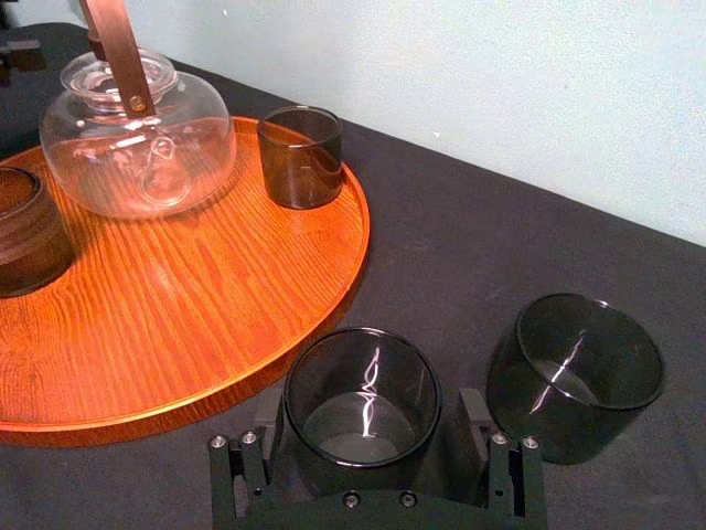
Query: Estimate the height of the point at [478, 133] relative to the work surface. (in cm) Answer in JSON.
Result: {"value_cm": 2.5}
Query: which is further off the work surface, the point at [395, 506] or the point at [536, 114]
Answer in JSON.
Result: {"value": "point at [395, 506]"}
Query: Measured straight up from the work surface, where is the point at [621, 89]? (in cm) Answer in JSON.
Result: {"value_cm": 9.2}
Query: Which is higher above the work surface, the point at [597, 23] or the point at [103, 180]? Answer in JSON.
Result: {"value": "point at [597, 23]"}
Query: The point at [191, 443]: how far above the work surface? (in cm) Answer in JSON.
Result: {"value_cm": 0.0}
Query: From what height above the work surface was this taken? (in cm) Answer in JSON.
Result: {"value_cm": 21.8}
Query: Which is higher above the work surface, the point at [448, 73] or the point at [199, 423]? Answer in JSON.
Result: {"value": "point at [448, 73]"}
